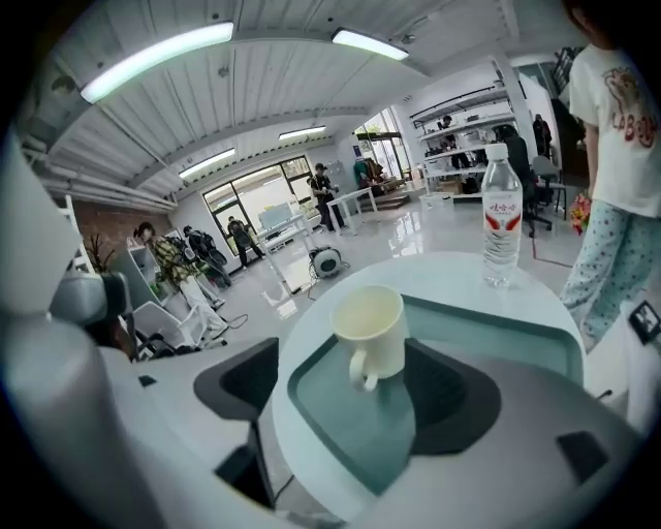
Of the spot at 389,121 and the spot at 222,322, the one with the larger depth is the spot at 389,121.
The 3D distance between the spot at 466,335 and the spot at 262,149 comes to 512 cm.
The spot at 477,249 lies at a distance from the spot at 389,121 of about 670 cm.
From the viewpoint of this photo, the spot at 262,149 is 351 cm away.
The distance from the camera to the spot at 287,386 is 19 cm.
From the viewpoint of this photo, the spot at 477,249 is 127 cm away.
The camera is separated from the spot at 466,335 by 16 cm.
